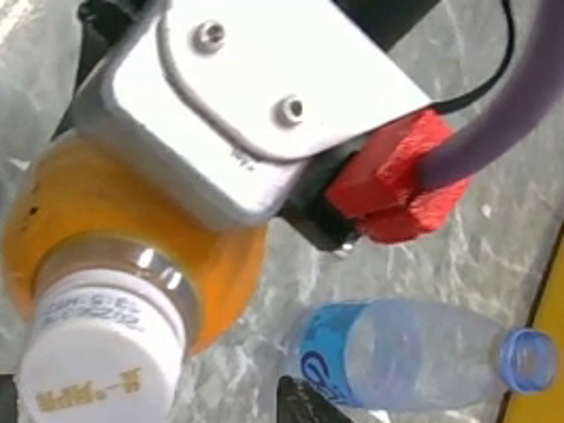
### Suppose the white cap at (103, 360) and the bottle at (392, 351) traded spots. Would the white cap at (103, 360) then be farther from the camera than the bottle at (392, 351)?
yes

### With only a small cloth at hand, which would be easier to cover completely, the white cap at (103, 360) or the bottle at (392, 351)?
the white cap

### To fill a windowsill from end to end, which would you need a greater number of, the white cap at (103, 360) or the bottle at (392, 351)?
the white cap

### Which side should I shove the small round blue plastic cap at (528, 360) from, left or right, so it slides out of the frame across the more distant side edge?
right

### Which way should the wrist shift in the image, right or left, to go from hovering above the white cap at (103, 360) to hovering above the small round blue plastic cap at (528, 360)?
right

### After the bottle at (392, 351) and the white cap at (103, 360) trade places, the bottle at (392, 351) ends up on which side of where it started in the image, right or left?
left

